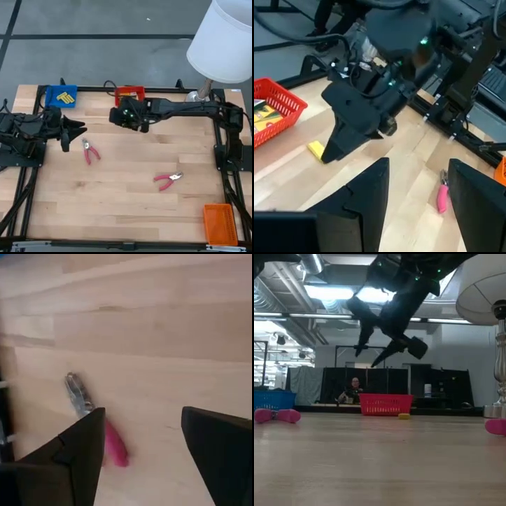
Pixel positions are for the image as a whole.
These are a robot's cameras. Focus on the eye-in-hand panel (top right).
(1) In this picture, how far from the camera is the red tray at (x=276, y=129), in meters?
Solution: Looks like 0.439 m.
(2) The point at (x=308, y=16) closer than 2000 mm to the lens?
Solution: no
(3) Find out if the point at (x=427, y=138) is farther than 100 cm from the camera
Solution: no
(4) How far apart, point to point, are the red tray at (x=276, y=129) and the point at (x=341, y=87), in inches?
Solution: Looks like 10.0 in.
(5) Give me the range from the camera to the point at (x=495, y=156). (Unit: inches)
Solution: I'd say 28.9 in.
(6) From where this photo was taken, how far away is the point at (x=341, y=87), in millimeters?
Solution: Around 242 mm.
